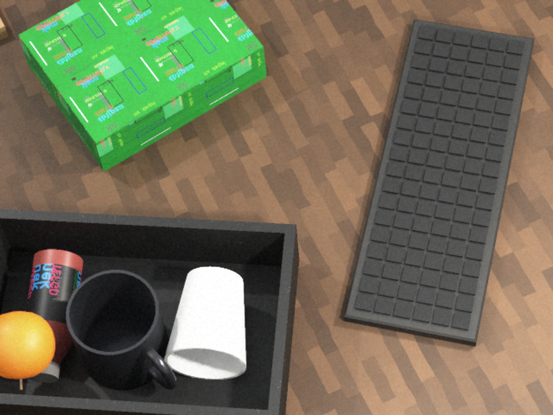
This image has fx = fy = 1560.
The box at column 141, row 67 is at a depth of 5.3 feet.
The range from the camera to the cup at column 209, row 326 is 4.8 feet.
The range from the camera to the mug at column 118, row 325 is 5.0 feet.
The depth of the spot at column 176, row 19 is 5.4 feet.
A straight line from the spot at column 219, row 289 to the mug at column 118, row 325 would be 0.4 feet long.
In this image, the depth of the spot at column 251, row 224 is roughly 4.9 feet.
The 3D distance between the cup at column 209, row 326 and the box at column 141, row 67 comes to 1.0 feet.
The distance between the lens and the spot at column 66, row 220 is 5.0 feet.
